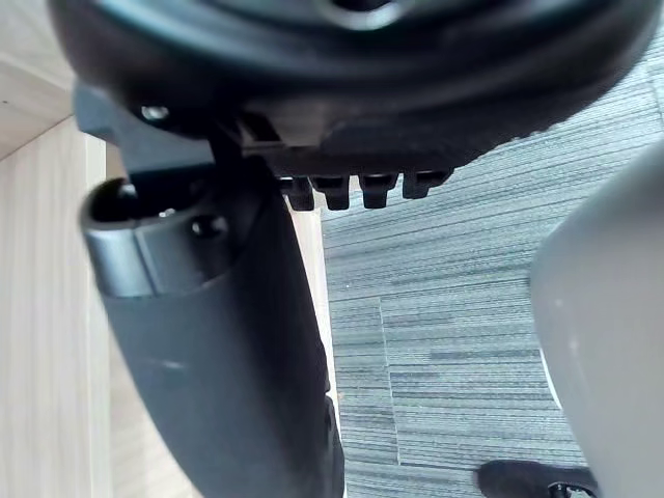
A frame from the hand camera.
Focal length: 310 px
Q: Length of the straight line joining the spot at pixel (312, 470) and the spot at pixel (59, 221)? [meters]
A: 0.336
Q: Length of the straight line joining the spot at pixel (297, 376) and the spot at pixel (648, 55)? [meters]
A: 0.739
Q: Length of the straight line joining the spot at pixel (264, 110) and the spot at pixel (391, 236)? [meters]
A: 0.592
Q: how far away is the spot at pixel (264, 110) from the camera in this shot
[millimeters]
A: 50
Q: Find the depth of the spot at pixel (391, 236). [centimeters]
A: 63.0
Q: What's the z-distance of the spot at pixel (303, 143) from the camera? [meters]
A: 0.062
